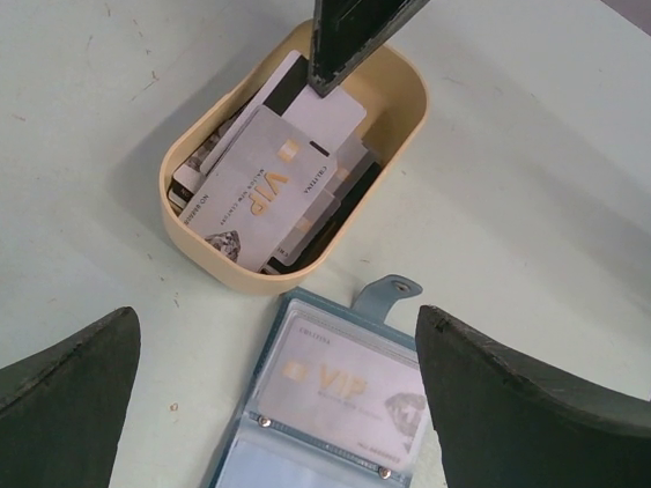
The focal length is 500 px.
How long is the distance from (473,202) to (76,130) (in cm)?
26.8

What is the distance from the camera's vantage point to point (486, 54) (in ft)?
1.38

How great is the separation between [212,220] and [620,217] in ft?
1.03

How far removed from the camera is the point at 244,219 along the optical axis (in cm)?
27.8

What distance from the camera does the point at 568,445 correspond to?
0.07m

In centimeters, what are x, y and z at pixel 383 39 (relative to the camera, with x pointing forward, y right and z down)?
(27.0, 3.0, -10.8)

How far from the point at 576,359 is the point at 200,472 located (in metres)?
0.25

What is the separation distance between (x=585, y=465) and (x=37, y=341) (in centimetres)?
25.6

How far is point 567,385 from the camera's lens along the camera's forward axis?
0.290 feet

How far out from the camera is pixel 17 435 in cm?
7.5

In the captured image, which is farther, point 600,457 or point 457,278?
point 457,278

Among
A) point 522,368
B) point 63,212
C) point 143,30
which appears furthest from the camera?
point 143,30

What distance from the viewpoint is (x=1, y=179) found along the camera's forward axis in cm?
26.9

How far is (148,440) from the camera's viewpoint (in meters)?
0.24

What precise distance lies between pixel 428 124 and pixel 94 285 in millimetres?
257

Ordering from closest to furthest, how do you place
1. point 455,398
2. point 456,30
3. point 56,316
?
point 455,398
point 56,316
point 456,30

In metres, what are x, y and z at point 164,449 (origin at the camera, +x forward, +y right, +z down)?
(0.245, -0.083, 0.105)

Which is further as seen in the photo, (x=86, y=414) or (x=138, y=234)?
(x=138, y=234)

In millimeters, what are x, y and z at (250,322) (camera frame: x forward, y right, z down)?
(282, -44, 45)

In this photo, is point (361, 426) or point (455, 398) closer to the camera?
point (455, 398)

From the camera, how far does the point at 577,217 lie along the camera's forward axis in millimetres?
386

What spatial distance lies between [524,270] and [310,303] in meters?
0.16

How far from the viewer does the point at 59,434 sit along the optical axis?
0.09m
